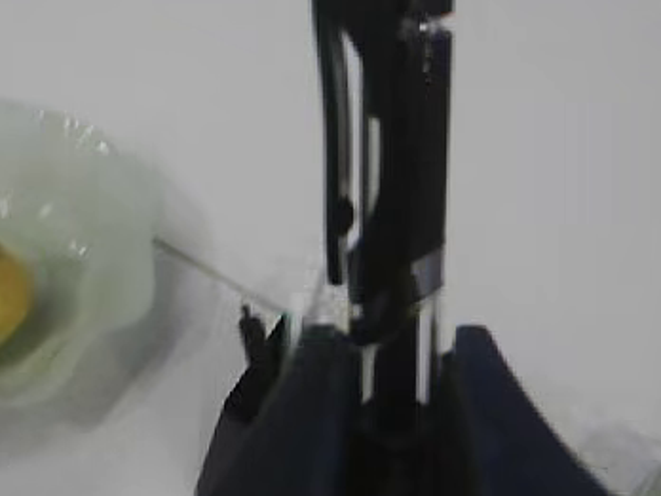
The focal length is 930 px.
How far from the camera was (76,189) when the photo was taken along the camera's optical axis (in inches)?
24.97

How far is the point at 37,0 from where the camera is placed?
0.764m

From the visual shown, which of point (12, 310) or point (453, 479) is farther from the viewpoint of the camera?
point (12, 310)

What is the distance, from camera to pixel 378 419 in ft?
0.350

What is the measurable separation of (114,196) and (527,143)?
354mm

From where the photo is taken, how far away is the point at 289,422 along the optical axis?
0.309 feet

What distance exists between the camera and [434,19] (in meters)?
0.093

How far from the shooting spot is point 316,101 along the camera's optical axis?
0.762m

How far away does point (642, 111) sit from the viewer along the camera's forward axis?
0.841 m

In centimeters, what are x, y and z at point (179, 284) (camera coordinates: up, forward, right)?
(-2.3, 64.0, -10.1)

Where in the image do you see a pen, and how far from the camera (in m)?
[386, 118], 0.095 m

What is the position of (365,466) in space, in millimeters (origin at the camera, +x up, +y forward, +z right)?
(-24, 106, 4)

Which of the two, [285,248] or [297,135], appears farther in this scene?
[297,135]

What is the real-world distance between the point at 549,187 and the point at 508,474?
0.702m

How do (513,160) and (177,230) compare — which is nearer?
(177,230)

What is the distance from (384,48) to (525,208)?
2.192ft

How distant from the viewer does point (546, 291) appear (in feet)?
2.295

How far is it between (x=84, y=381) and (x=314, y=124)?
274mm
